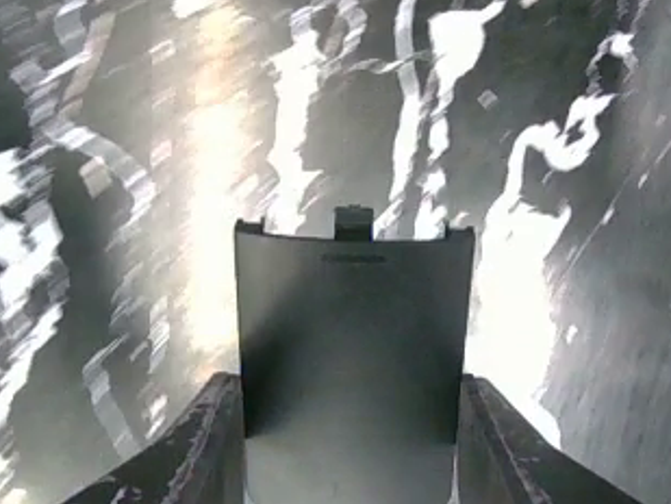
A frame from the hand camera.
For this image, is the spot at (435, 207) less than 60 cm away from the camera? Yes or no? Yes.
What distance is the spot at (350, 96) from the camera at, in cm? 25.7
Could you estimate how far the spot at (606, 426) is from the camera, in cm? 27.1
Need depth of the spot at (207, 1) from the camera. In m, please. 0.257
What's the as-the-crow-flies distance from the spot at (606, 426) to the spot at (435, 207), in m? 0.091
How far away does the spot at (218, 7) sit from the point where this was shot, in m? 0.257
